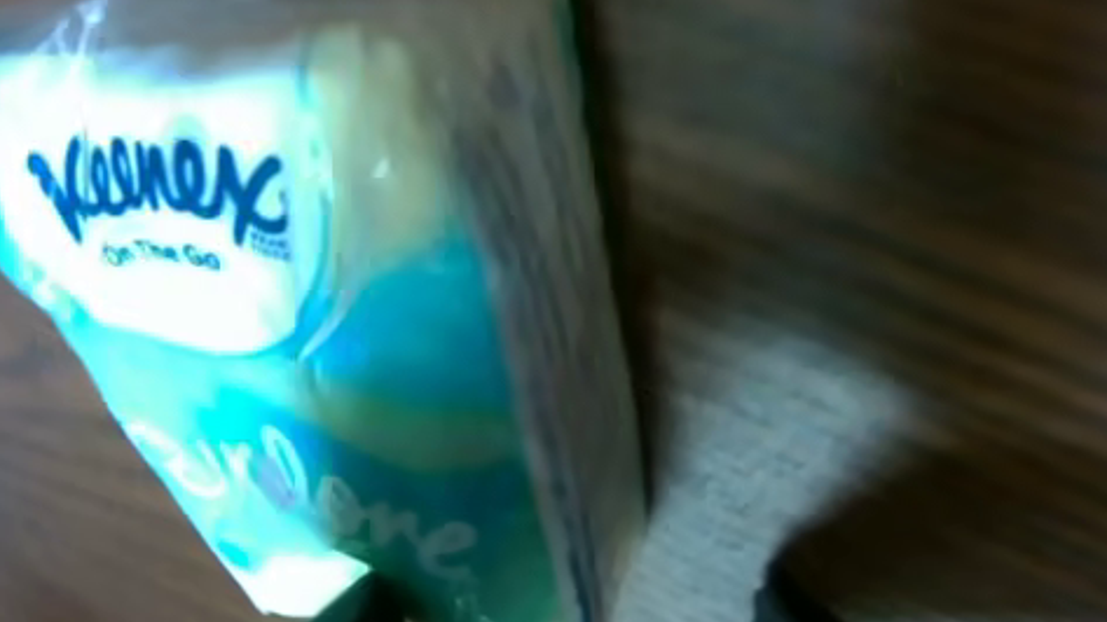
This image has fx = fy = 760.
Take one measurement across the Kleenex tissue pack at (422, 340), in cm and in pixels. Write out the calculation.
Actual size ~ 5.5 cm
Opposite edges: (100, 392), (617, 309)
Size in the image = sqrt((617 - 100)**2 + (392 - 309)**2) = 524 px
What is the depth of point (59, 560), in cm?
19.9
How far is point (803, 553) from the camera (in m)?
0.091
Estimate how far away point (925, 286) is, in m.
0.068
